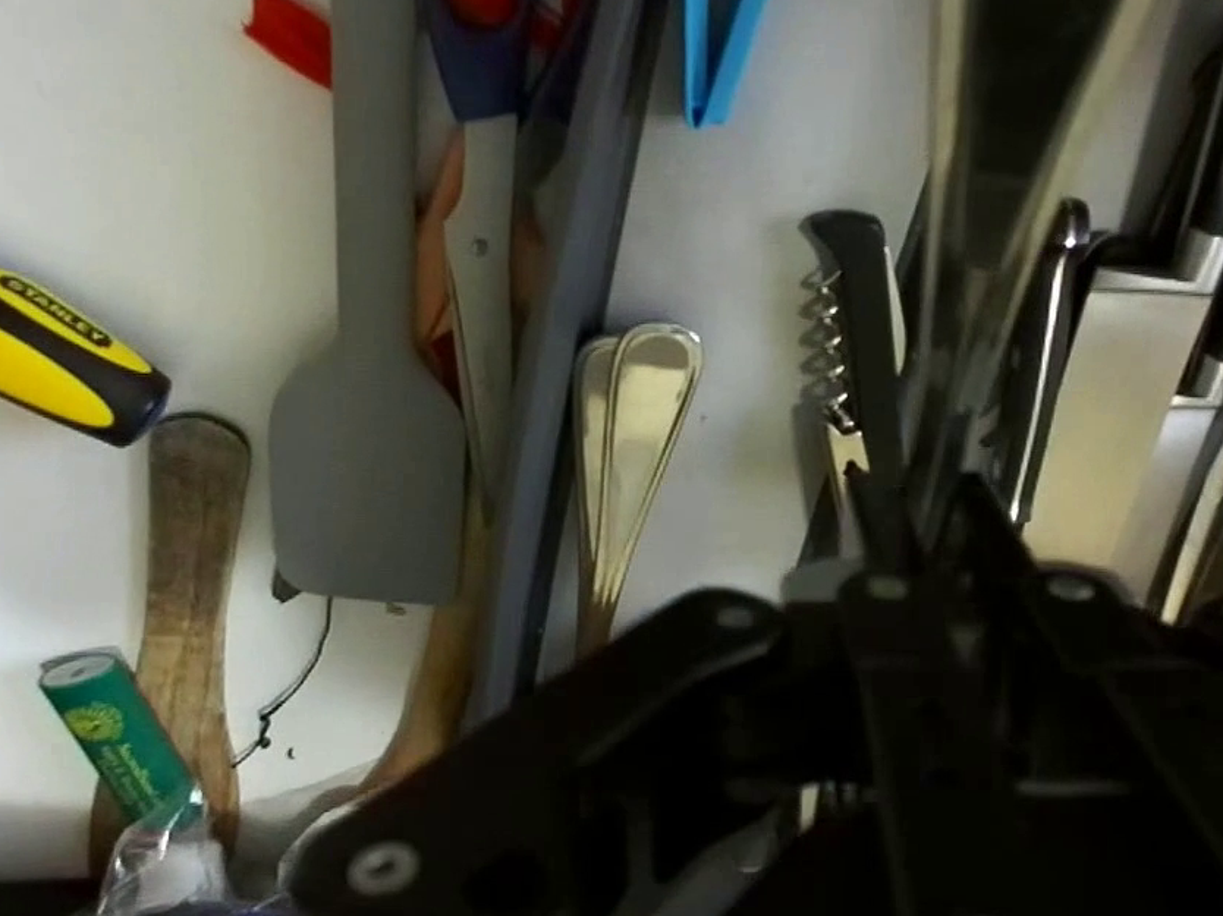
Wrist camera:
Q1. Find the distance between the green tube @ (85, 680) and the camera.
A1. Somewhere near 13.1 in.

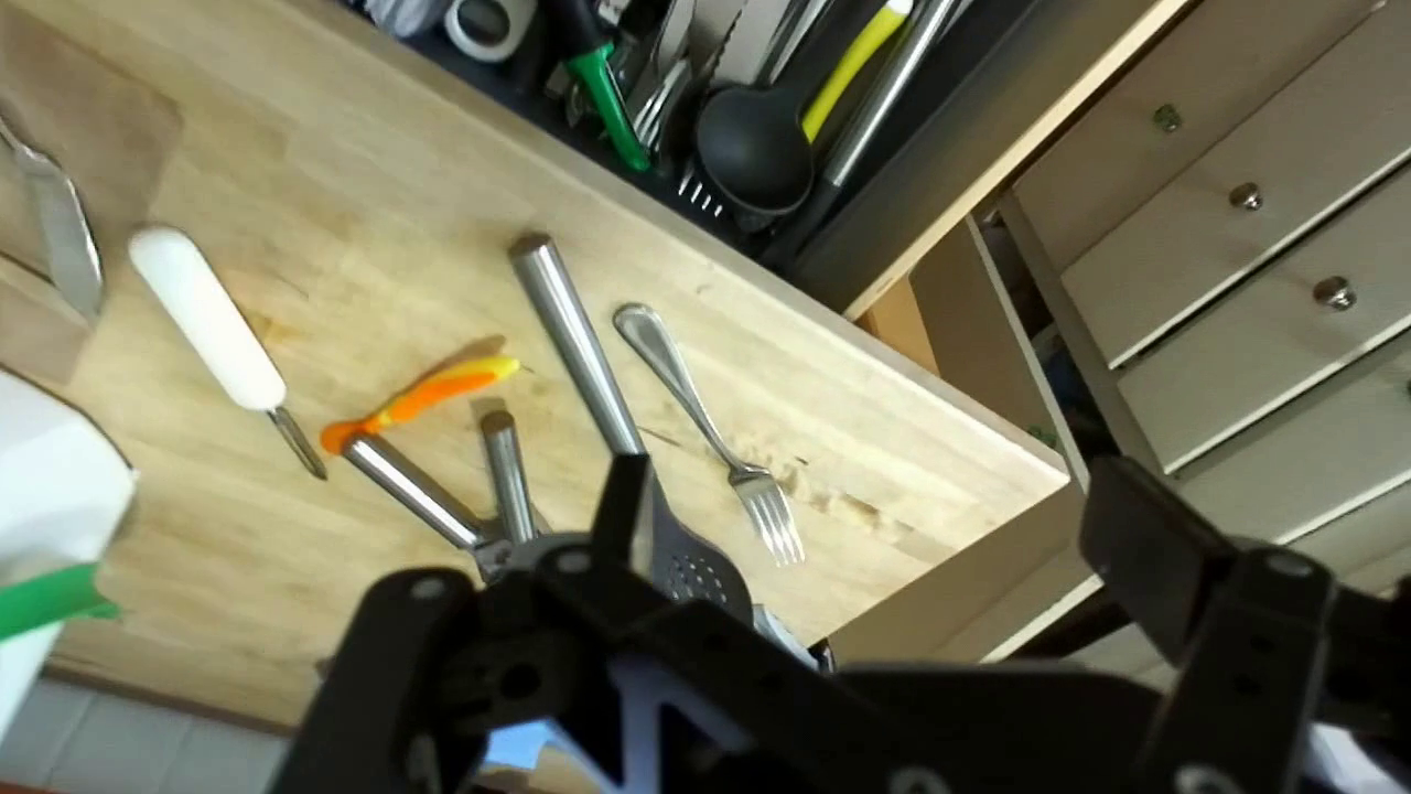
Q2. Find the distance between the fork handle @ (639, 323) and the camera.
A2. Somewhere near 16.5 in.

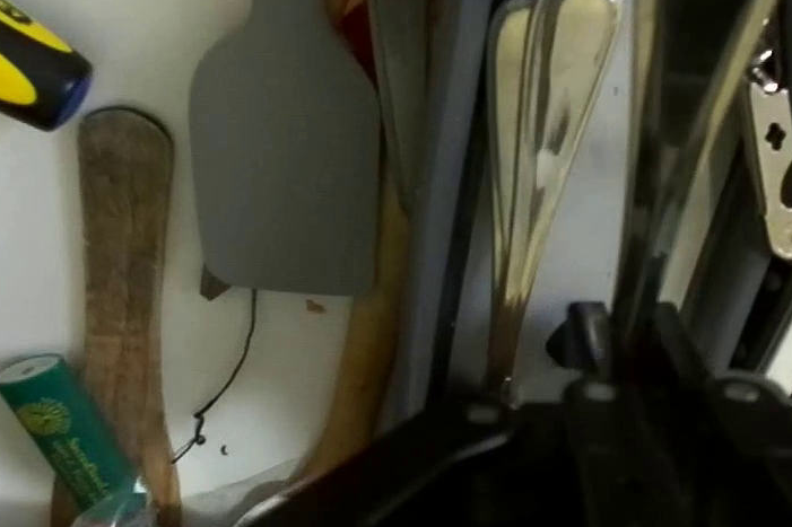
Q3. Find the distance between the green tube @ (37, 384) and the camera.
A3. Somewhere near 10.6 in.

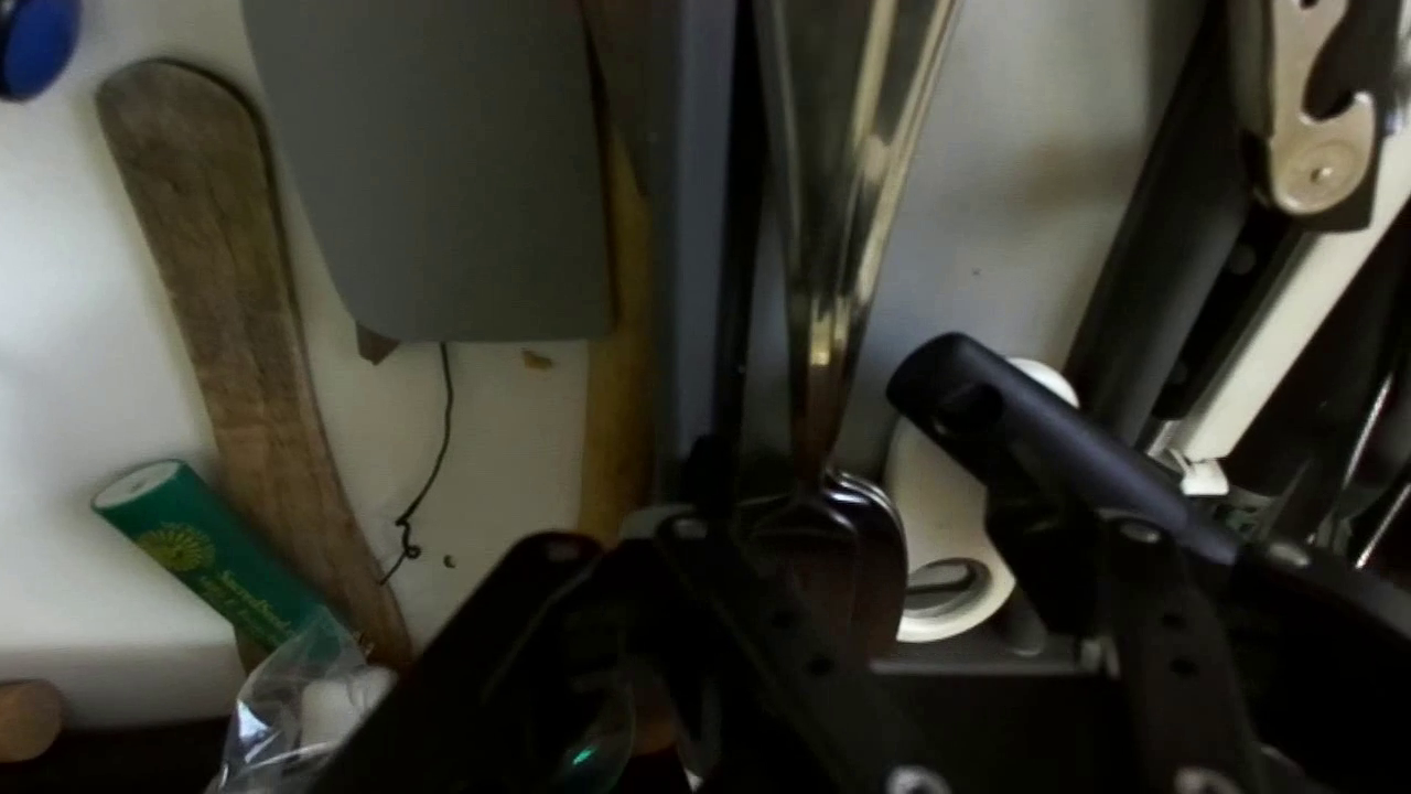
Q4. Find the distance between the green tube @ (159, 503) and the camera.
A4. Somewhere near 7.1 in.

